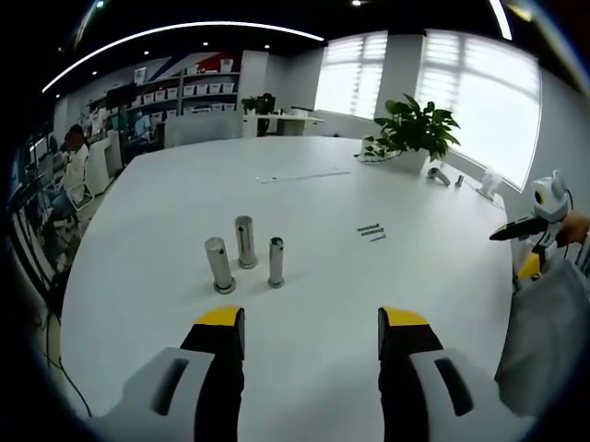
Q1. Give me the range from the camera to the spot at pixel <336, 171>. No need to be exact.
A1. 0.58 m

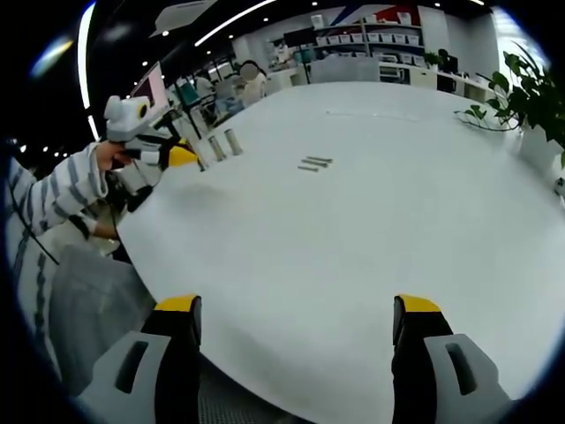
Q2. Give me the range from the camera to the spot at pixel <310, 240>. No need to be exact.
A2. 0.21 m

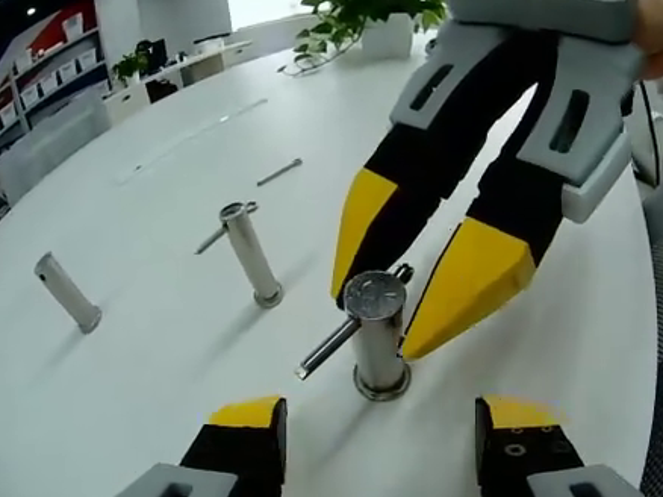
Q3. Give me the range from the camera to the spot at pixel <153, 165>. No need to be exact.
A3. 0.39 m

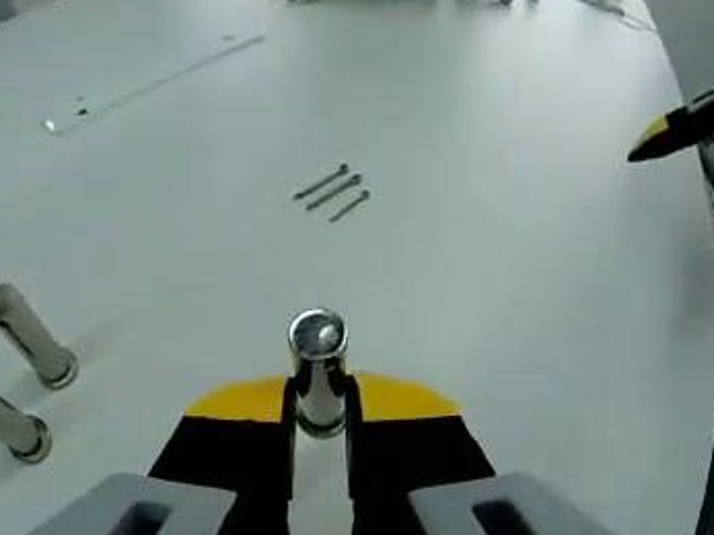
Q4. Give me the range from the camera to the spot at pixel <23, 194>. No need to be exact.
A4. 0.27 m

